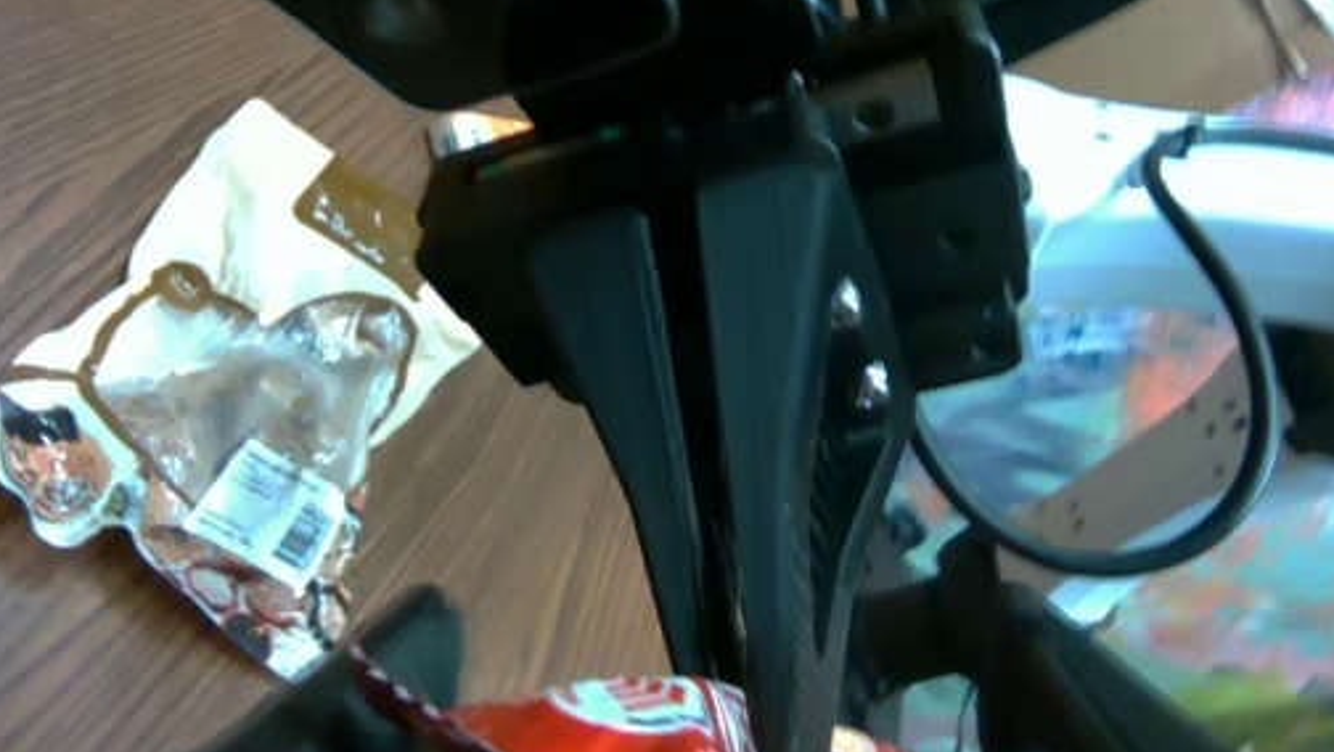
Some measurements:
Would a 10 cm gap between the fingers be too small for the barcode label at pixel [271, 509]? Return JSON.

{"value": false}

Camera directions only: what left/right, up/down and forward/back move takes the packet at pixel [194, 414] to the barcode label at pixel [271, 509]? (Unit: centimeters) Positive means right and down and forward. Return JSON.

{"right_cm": 2.7, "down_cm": 3.6, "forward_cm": 0.4}

